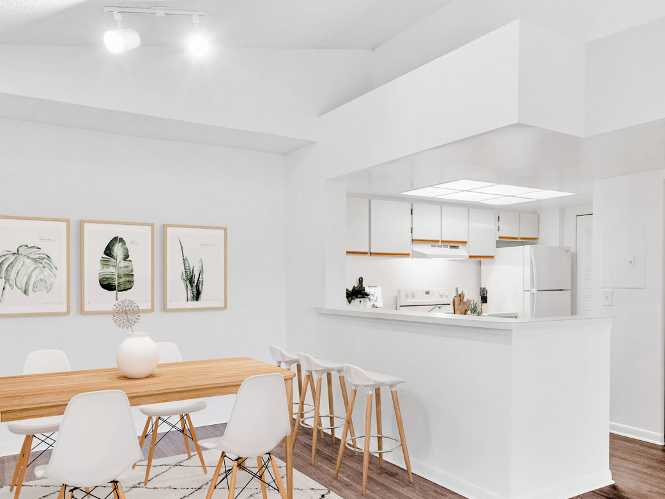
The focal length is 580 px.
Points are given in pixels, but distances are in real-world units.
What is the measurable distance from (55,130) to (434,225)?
3.98 m

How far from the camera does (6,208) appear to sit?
181 inches

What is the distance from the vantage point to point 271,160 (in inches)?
226

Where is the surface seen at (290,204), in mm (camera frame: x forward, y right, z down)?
(5716, -392, -422)

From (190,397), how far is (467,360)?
67.6 inches

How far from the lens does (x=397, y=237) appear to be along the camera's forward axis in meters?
6.47

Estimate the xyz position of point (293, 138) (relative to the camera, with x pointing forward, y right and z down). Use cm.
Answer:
(525, -33, -98)

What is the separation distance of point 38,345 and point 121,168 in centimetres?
158

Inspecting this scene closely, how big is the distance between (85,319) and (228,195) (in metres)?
1.65

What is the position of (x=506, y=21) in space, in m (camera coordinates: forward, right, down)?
(4.10, 1.22, -1.58)

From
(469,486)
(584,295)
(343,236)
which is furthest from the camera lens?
(584,295)

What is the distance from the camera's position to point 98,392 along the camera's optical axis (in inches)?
97.8

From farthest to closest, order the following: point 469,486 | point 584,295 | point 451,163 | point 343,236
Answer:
point 584,295
point 343,236
point 451,163
point 469,486

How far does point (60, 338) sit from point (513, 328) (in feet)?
11.6

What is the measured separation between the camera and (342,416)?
15.9ft

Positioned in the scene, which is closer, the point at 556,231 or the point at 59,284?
the point at 59,284

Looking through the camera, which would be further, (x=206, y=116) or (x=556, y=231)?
(x=556, y=231)

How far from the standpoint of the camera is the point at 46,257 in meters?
4.68

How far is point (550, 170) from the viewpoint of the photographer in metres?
4.63

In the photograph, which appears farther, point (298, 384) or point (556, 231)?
point (556, 231)

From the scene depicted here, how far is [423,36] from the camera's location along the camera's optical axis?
4.86 metres

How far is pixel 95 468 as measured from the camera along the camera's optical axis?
255 centimetres

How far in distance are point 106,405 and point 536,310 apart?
4.83 metres
